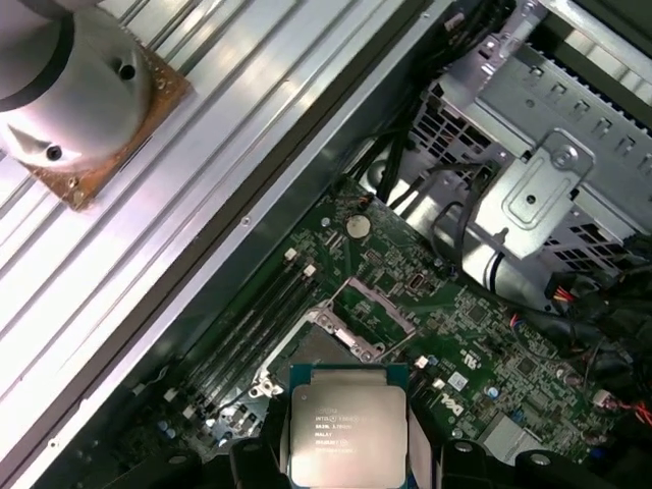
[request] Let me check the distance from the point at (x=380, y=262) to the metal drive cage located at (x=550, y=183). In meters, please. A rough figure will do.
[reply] 0.14 m
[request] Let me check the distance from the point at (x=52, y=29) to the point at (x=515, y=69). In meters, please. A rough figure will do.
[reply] 0.31 m
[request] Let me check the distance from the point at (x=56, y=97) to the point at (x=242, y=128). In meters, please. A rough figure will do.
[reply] 0.15 m
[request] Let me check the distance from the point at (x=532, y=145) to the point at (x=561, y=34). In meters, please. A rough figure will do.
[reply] 0.07 m
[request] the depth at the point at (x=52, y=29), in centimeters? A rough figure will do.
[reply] 26 cm
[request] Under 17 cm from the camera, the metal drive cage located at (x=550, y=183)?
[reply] No
